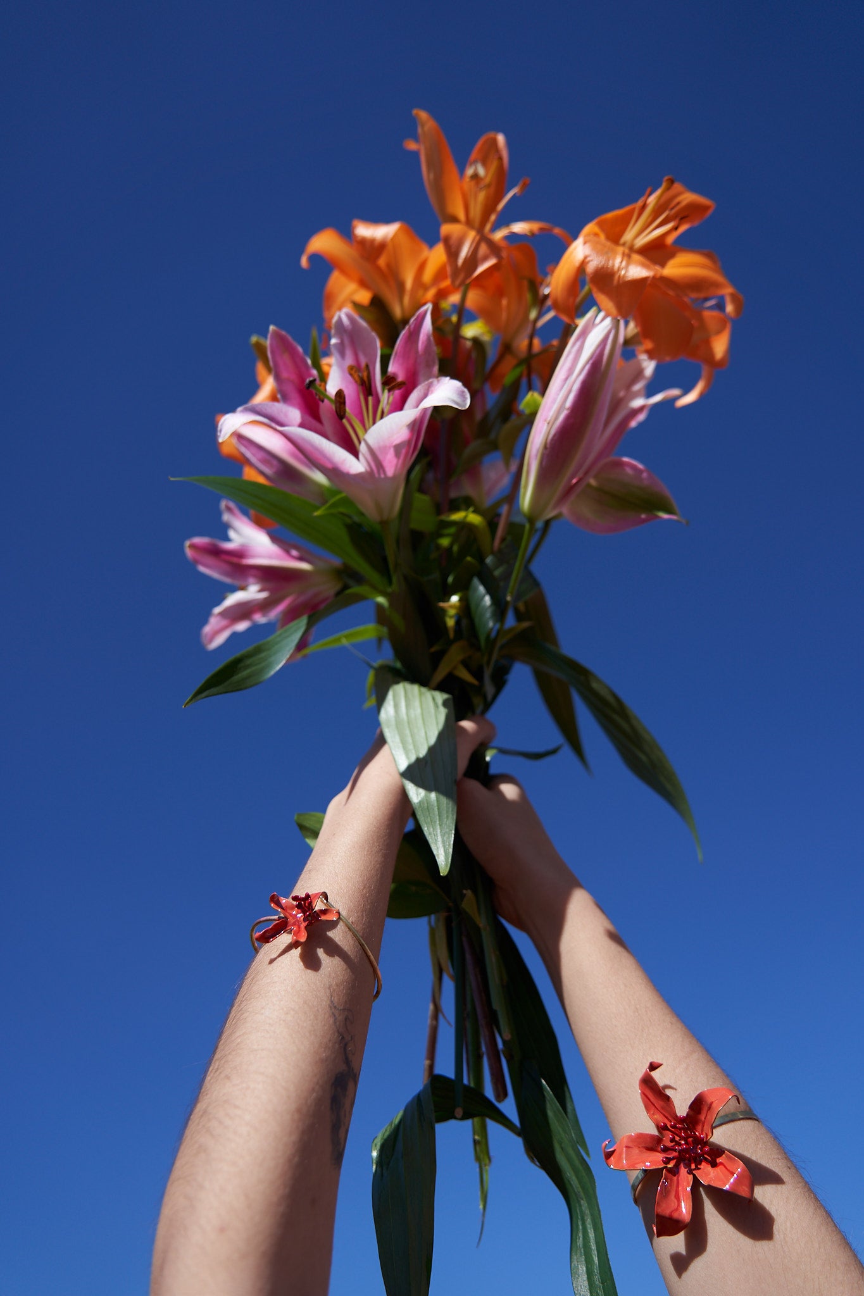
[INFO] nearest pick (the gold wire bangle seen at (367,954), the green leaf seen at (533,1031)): the gold wire bangle
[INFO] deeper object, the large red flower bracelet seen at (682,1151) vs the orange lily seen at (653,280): the orange lily
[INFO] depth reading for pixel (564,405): 58 cm
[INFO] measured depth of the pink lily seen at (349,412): 61 cm
